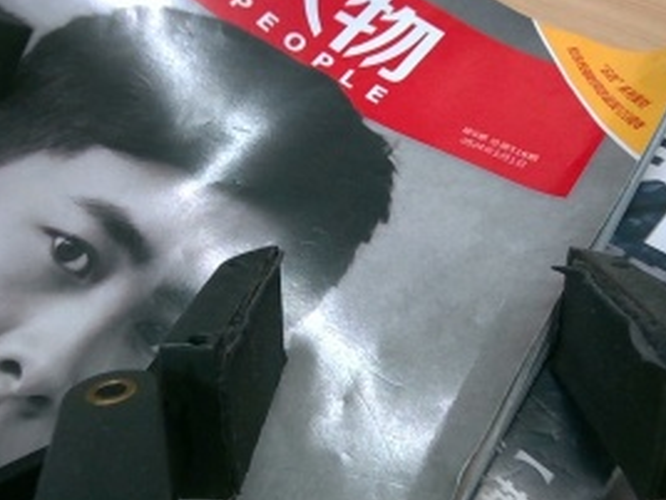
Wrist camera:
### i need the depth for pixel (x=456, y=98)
about 14.7 cm

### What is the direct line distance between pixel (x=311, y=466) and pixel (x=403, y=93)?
about 10.2 cm

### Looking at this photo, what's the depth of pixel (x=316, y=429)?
about 9.1 cm

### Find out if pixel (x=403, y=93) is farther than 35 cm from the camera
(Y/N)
N

